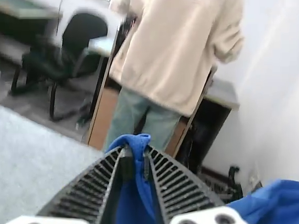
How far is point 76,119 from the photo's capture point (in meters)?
2.16

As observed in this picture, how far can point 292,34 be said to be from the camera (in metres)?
1.58

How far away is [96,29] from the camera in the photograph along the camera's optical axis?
2.16m

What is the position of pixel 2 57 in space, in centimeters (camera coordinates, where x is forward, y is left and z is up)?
(242.6, 149.5, 55.9)

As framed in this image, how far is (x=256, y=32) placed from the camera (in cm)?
168.2

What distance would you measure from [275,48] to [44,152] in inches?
63.94

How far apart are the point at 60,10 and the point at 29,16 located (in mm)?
347

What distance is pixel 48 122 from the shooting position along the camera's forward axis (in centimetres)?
199.4

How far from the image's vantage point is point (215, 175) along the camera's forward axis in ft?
6.61

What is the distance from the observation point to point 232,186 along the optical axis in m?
1.87

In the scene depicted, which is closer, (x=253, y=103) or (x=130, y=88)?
(x=130, y=88)

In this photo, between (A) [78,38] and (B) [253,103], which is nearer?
(B) [253,103]

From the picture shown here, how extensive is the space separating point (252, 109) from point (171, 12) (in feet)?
3.79

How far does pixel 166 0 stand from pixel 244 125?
4.100 ft

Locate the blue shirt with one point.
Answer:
(136, 191)

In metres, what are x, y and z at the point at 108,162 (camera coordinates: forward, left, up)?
(0.115, 0.020, -0.024)

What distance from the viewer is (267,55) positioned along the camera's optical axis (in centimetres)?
167.7
